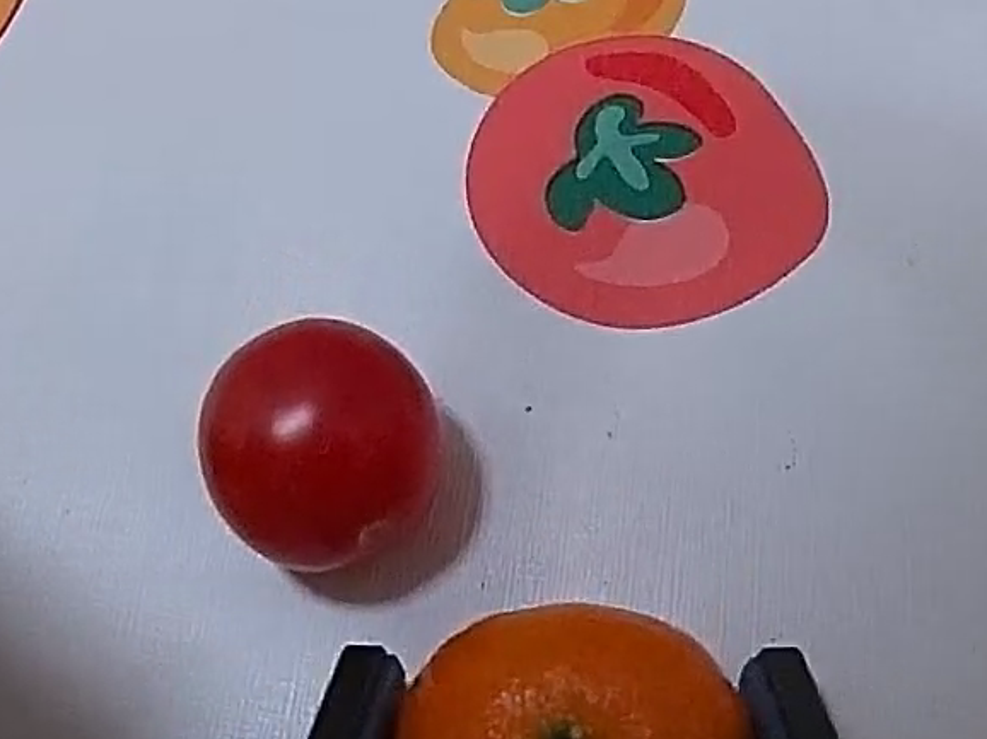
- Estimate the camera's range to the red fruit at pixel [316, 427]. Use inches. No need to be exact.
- 5 in.
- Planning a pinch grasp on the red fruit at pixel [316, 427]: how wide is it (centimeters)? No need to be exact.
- 3 cm.
